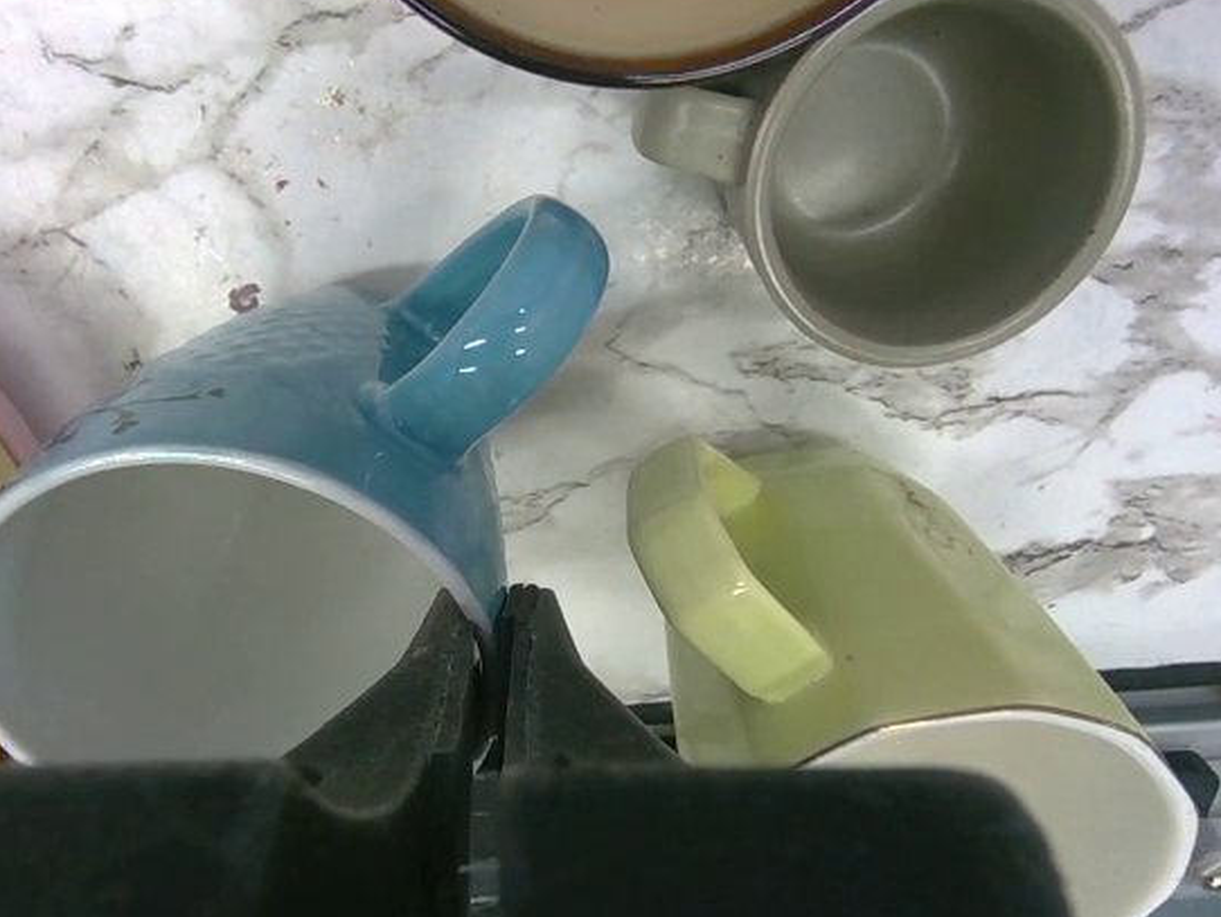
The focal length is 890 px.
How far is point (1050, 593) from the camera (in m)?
0.26
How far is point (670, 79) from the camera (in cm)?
13.6
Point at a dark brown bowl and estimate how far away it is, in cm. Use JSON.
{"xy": [638, 5], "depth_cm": 14.3}
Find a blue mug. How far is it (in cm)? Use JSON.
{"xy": [244, 514], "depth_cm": 17.6}
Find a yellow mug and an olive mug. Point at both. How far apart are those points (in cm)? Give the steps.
Yellow mug: at (897, 602), depth ≈ 15.7 cm
Olive mug: at (933, 161), depth ≈ 19.4 cm
Gap across the image ≈ 9.6 cm
Depth gap = 19.4 − 15.7 = 3.7 cm
Total distance = √(gap across the image² + depth gap²) = √(9.6² + 3.7²) = 10.3 cm
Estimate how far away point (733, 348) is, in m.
0.22
